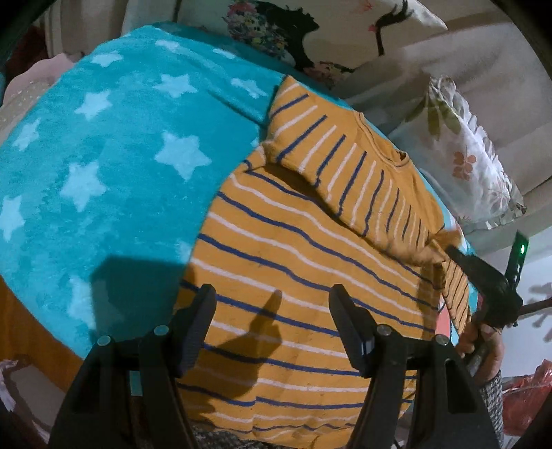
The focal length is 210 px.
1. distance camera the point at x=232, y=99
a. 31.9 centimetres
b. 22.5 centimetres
b
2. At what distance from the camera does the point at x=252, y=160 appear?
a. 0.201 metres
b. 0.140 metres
a
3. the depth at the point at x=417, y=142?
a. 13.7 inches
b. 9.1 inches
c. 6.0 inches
a
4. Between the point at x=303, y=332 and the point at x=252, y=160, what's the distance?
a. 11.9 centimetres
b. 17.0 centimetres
b
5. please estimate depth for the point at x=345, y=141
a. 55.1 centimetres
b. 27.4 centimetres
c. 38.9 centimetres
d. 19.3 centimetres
b
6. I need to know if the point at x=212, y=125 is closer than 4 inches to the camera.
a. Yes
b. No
b
